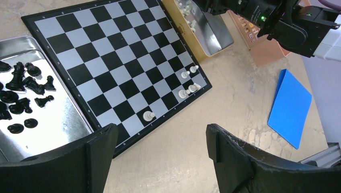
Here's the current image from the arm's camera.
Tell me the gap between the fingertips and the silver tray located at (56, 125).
~23.2 cm
